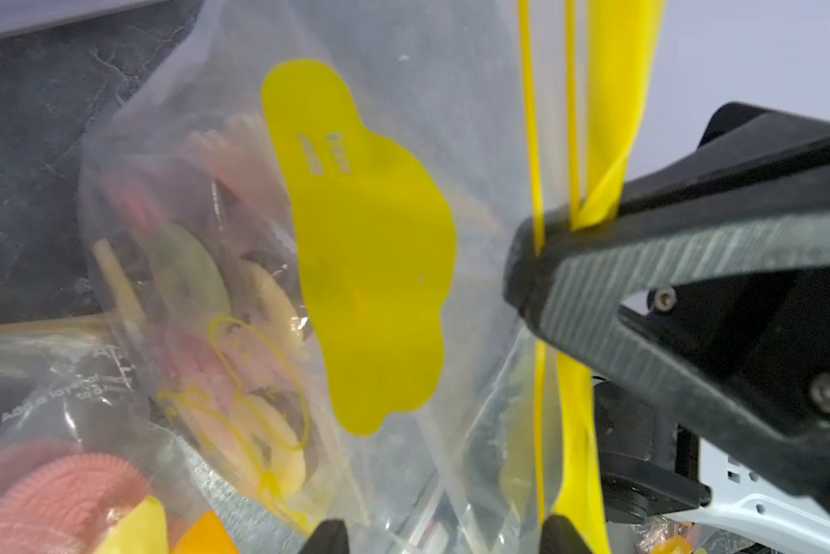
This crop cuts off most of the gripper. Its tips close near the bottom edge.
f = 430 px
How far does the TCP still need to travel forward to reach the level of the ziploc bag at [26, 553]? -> 14 mm
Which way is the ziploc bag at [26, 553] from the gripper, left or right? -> left
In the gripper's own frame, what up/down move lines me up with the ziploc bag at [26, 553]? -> 25 mm down
